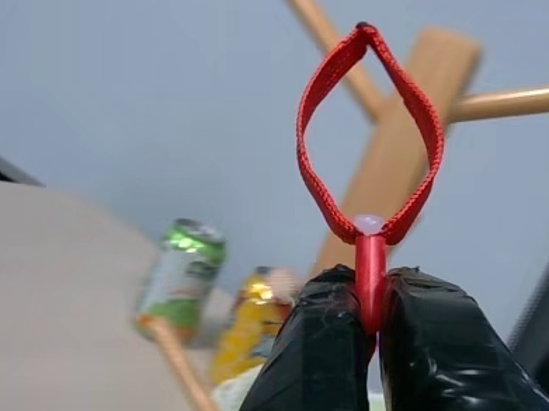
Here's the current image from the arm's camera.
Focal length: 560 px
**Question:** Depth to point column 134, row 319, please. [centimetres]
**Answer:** Roughly 55.9 cm.

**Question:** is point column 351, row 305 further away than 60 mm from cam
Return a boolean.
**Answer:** True

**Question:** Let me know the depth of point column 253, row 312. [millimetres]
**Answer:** Roughly 474 mm.

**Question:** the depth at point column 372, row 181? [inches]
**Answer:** Roughly 7.3 in.

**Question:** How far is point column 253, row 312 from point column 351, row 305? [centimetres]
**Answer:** Roughly 40.3 cm.

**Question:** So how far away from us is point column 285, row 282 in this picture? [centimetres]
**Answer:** Roughly 48.4 cm.

